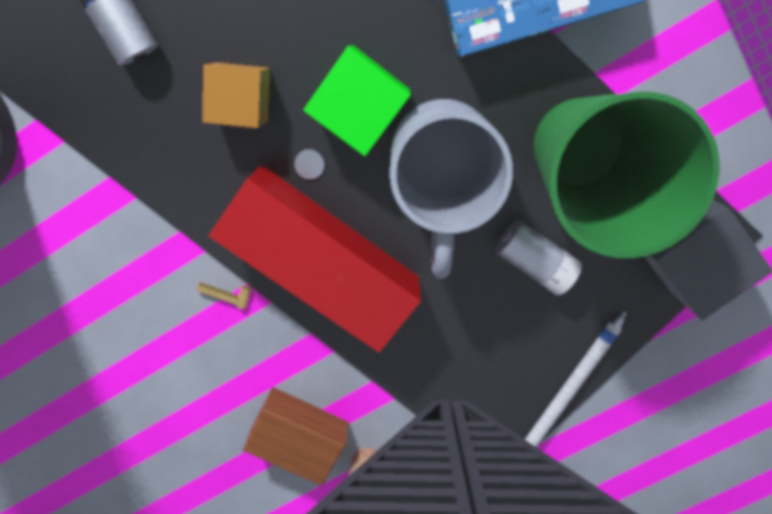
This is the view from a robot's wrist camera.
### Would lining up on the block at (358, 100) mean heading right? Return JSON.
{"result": false}

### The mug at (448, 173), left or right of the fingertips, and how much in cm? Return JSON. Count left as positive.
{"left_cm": -2.1}

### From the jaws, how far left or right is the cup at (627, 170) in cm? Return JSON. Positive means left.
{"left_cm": -12.8}

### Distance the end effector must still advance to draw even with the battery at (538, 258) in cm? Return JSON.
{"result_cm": 30.9}

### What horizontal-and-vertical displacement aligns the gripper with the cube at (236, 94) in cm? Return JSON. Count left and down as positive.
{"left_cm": 10.5, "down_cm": -3.5}

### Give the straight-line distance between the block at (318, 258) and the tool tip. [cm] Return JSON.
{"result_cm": 30.0}

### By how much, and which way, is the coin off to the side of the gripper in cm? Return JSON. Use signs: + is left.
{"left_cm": 6.8}

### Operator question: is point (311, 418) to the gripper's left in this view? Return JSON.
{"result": true}

